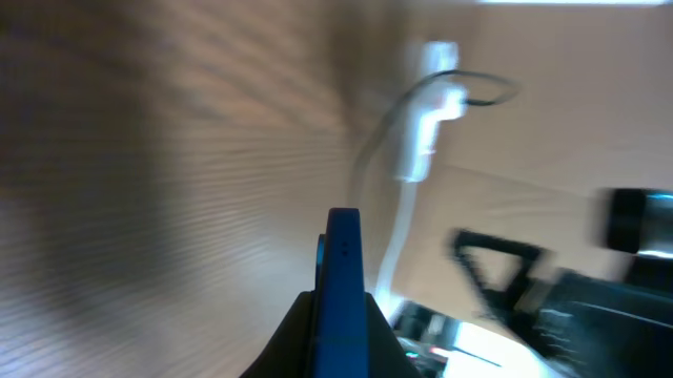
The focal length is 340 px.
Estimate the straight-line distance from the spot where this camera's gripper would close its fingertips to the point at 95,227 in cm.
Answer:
10.4

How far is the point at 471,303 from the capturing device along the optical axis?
35.29 inches

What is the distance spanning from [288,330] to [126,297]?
0.400ft

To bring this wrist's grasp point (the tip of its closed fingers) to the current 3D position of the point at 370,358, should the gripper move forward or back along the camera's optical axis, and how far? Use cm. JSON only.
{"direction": "back", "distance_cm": 3.5}

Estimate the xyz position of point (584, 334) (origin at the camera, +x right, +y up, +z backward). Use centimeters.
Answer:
(10.8, -6.4, -14.8)

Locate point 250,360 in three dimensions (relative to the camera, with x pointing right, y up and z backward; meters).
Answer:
(-0.070, -0.136, -0.269)

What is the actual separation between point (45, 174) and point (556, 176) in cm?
90.3

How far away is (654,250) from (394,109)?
293 millimetres

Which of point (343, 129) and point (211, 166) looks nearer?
point (211, 166)

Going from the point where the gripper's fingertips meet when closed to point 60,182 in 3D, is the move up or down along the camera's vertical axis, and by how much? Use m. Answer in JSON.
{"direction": "up", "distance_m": 0.036}

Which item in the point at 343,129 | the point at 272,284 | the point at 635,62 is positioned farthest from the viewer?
the point at 635,62

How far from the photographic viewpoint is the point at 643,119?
0.704 metres

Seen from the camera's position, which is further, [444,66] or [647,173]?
[647,173]

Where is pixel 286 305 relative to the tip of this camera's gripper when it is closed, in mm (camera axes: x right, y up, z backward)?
(-45, -68, -204)

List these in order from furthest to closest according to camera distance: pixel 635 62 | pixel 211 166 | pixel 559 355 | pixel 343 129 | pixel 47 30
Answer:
pixel 635 62 > pixel 343 129 > pixel 559 355 > pixel 211 166 > pixel 47 30

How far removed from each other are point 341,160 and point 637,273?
0.751 feet

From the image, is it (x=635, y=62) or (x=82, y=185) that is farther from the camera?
(x=635, y=62)

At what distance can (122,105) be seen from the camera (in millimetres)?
131

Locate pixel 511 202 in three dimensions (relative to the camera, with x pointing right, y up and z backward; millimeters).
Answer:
(423, -31, -834)

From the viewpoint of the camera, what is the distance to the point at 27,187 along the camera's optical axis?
0.110m

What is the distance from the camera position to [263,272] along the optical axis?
0.831ft

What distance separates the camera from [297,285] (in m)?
0.308

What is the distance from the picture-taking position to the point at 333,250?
84 mm

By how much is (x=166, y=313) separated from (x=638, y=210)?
11.11 inches

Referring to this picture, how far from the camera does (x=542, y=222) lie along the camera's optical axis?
31.77 inches

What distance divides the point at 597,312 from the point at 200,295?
20.0 cm

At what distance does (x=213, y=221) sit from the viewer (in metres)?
0.192
